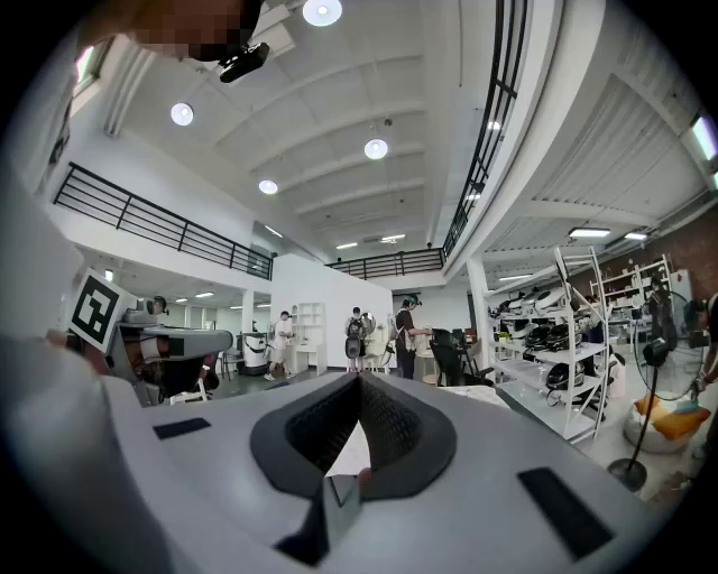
Could you tell me how far apart pixel [423, 177] and pixel [307, 169] really are?
A. 623 cm B. 406 cm C. 264 cm
B. 406 cm
How far off is pixel [256, 289] from whoever took this picture?
A. 471 cm B. 708 cm
A. 471 cm
Which object lies further away from the lens, pixel [283, 205] or pixel [268, 345]?
A. pixel [268, 345] B. pixel [283, 205]
B. pixel [283, 205]
